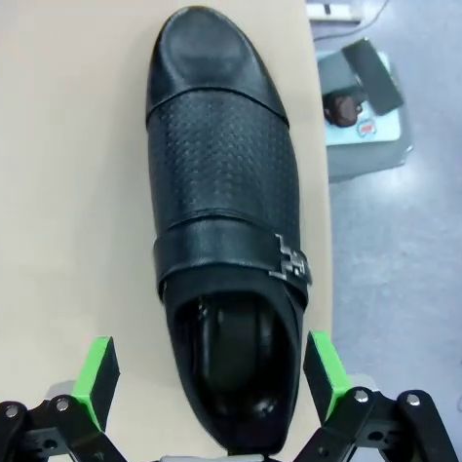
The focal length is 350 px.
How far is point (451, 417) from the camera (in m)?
1.305
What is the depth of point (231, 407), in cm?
16.7
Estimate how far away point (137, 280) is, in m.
0.251
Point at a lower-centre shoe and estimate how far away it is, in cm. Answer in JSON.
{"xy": [232, 272], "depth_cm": 15.3}
